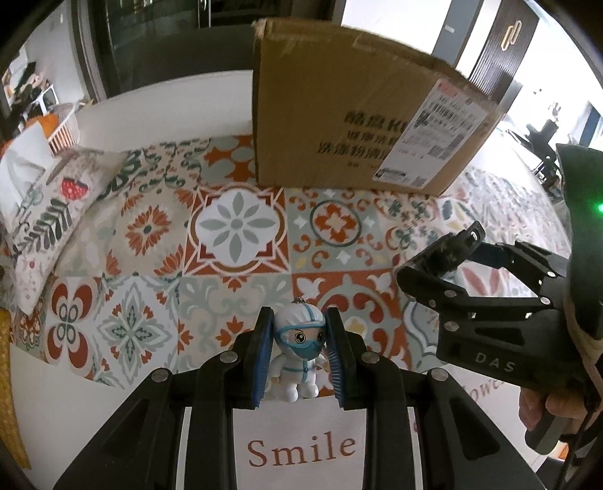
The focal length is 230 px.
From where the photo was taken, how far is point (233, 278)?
18.2 cm

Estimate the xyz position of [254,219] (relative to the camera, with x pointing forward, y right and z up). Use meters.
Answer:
(0.209, -0.040, 0.034)

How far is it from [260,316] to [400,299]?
0.136 m

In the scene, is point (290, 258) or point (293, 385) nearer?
point (293, 385)

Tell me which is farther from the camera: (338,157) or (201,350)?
(338,157)

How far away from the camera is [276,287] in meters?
0.183

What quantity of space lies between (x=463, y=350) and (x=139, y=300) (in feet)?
0.745

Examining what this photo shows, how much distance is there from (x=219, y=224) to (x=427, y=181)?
9.05 inches

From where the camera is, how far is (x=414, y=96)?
13.1 cm

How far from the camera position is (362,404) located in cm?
6.1

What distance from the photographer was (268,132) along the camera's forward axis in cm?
16.5

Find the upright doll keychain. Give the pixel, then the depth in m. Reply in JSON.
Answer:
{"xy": [299, 356], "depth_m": 0.099}

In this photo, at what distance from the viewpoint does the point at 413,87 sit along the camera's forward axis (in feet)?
0.406

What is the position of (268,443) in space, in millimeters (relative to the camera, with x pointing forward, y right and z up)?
(128, -22, -136)

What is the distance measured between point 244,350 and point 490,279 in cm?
29.0

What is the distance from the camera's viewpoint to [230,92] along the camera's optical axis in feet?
1.078

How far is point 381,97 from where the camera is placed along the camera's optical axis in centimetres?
13.5

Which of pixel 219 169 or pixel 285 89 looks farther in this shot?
pixel 219 169
